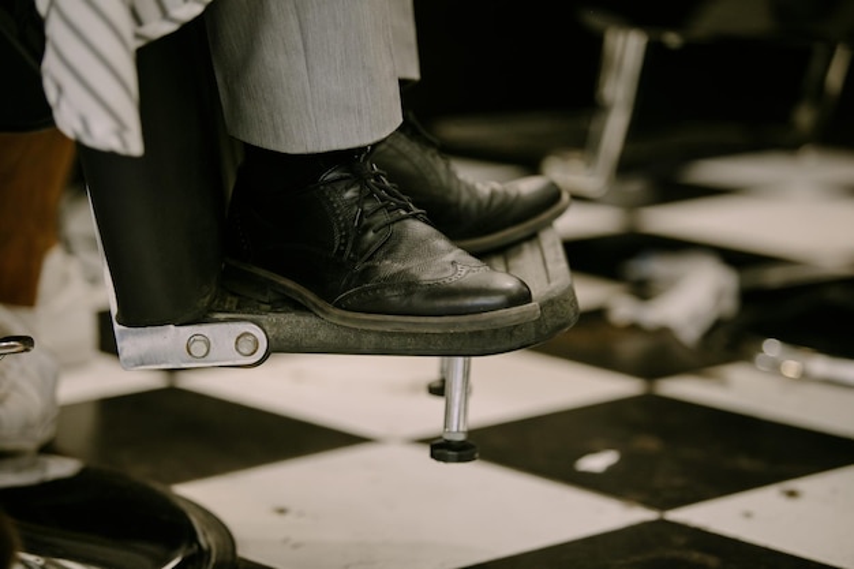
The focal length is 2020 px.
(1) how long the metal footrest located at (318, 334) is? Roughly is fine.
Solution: 0.4 meters.
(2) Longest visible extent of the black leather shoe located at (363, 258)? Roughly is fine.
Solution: 0.3 meters.
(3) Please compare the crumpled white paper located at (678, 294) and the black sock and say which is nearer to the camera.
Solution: The black sock.
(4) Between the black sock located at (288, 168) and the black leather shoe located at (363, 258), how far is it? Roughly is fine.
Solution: 0.1 meters.
